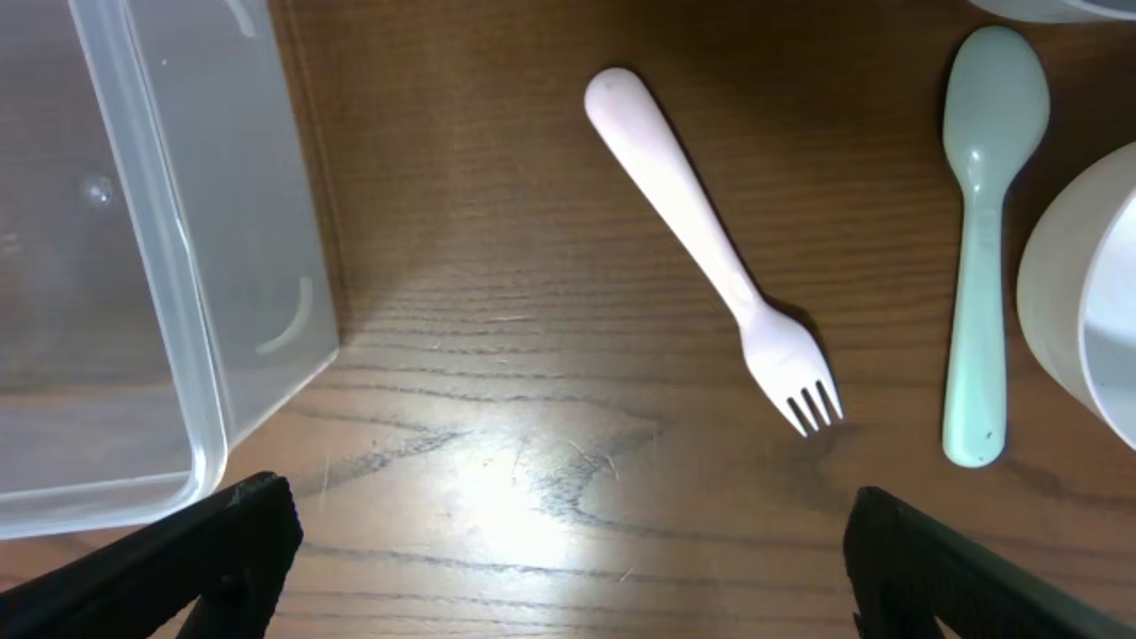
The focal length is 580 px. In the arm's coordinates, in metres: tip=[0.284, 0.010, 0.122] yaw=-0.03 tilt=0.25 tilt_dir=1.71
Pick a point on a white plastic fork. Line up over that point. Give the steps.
White plastic fork: at (787, 362)
Spot straight below the gripper: (579, 341)
Gap right in the image ≈ 0.078 m
Gap up in the image ≈ -0.005 m
Image right, in the arm's axes = (cos(yaw), sin(yaw)) = (cos(-0.03), sin(-0.03)) = (1.000, -0.030)
Image up, in the arm's axes = (-sin(yaw), cos(yaw)) = (0.030, 1.000)
Move = gap right · image right + gap up · image up = 0.078 · (1.000, -0.030) + (-0.005) · (0.030, 1.000) = (0.078, -0.007) m
Target = tip + move = (0.284, 0.010) + (0.078, -0.007) = (0.362, 0.003) m
Length of the move = √(0.078² + (-0.007)²) = 0.078 m
Already lined up (within 0.02 m)? 0.078 ≥ 0.02, so no
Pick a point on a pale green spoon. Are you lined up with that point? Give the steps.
Pale green spoon: at (996, 118)
Spot straight below the gripper: (579, 341)
Gap right in the image ≈ 0.140 m
Gap up in the image ≈ 0.083 m
Image right, in the arm's axes = (cos(yaw), sin(yaw)) = (cos(-0.03), sin(-0.03)) = (1.000, -0.030)
Image up, in the arm's axes = (-sin(yaw), cos(yaw)) = (0.030, 1.000)
Move = gap right · image right + gap up · image up = 0.140 · (1.000, -0.030) + 0.083 · (0.030, 1.000) = (0.142, 0.079) m
Target = tip + move = (0.284, 0.010) + (0.142, 0.079) = (0.426, 0.089) m
Length of the move = √(0.142² + 0.079²) = 0.162 m
Lined up (within 0.02 m)? 0.162 ≥ 0.02, so no
